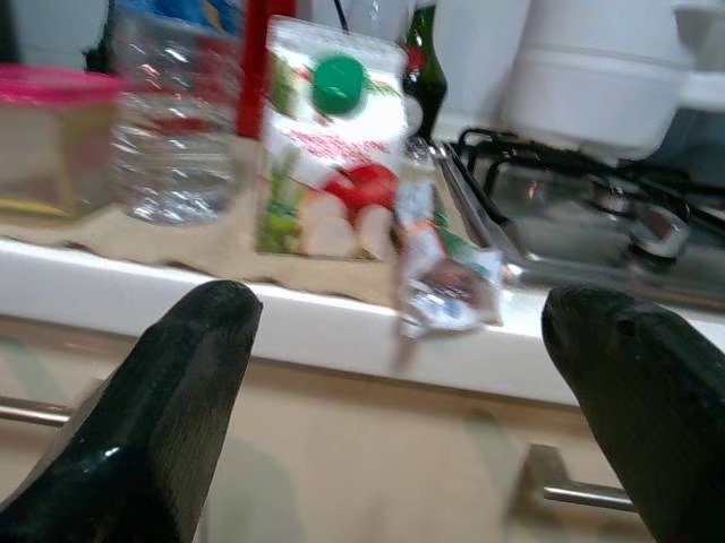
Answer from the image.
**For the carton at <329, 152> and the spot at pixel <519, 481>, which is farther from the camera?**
spot at pixel <519, 481>

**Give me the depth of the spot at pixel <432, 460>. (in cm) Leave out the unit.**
25.0

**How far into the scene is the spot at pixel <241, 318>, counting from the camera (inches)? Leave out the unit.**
3.5

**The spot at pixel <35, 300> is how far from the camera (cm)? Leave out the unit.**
21.2

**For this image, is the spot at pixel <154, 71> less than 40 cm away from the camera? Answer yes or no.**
yes

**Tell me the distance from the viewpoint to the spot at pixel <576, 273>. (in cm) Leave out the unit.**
24.6

